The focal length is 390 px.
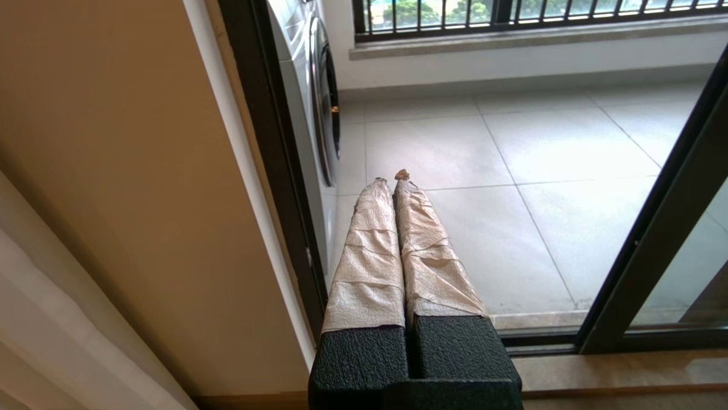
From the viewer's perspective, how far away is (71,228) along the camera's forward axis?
0.58 meters

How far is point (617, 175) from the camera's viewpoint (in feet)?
5.45

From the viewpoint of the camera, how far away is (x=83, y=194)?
531 mm

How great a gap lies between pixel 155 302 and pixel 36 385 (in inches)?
8.00

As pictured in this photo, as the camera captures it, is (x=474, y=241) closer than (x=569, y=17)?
Yes

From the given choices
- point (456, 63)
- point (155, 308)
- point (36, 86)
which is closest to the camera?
point (36, 86)

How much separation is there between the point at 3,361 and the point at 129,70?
42.3 cm

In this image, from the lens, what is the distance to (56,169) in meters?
0.50

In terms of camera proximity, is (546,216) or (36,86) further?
(546,216)

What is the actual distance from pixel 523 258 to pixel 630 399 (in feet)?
1.69

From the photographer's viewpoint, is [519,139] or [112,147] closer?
[112,147]

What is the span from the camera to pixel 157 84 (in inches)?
16.43

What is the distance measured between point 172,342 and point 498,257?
102.9cm

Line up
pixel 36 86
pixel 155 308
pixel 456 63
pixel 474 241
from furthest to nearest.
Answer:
1. pixel 456 63
2. pixel 474 241
3. pixel 155 308
4. pixel 36 86

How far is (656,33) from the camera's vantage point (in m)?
2.20

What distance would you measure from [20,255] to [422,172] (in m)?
1.47

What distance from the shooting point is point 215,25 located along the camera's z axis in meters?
0.44

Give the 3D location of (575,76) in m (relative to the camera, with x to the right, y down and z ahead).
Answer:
(1.255, -0.762, 2.328)

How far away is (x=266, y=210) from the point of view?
620 millimetres

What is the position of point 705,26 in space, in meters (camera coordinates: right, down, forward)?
(1.884, -0.983, 2.179)

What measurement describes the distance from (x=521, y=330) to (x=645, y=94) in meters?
1.89

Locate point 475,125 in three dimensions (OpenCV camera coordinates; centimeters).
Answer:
(58.4, -40.8, 204.8)

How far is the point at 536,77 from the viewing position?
7.612 ft
